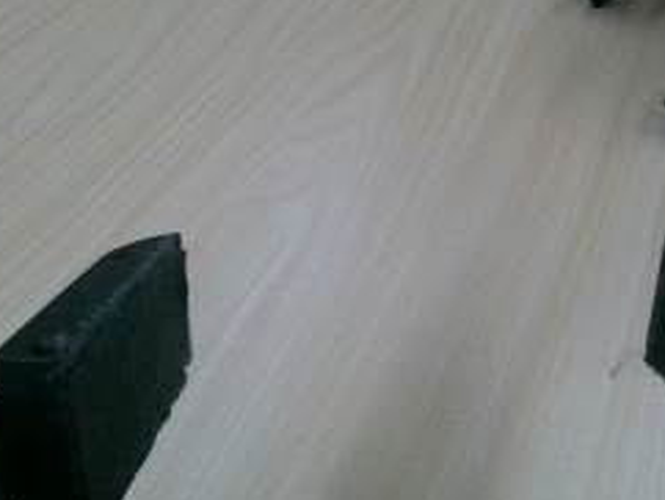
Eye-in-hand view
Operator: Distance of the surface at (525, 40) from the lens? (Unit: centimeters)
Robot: 29.2
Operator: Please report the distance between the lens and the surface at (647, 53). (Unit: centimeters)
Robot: 28.7
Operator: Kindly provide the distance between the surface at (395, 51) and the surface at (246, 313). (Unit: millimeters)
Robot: 154
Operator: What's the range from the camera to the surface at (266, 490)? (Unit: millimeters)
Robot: 178
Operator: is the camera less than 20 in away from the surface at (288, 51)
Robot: yep
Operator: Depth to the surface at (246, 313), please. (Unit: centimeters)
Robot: 21.0
